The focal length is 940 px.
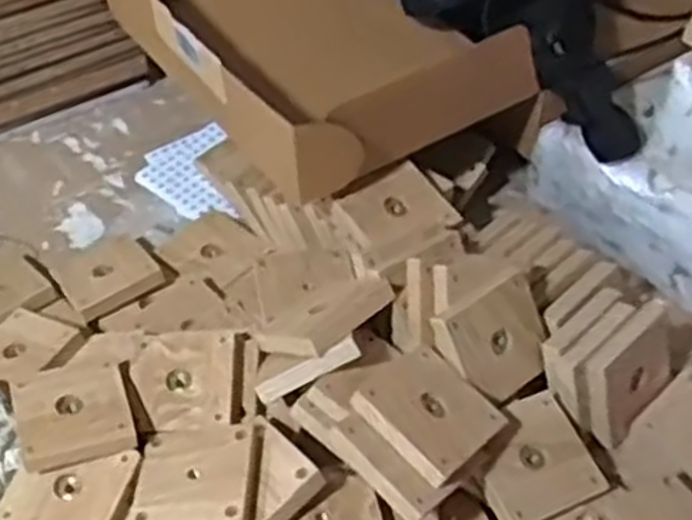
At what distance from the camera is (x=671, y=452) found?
2.396 ft

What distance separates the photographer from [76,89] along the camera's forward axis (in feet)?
3.326

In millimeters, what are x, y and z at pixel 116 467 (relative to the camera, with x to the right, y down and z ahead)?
(-167, 150, 654)

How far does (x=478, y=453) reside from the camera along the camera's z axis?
0.666m

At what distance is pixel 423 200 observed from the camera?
0.810m

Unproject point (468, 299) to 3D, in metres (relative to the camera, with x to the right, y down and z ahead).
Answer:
(0.088, 0.030, 0.701)

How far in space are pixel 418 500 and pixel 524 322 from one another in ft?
0.579

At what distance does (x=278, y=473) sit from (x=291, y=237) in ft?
0.889

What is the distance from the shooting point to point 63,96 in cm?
100.8

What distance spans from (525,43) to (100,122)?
47.3 cm

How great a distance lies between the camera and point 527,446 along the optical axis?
2.299 ft

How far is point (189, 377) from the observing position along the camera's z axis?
708 mm

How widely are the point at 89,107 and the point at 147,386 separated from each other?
1.453 feet

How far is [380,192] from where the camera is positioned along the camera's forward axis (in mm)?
802

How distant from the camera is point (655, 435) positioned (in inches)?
28.99

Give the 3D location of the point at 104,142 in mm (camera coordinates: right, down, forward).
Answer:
(-264, -127, 1001)
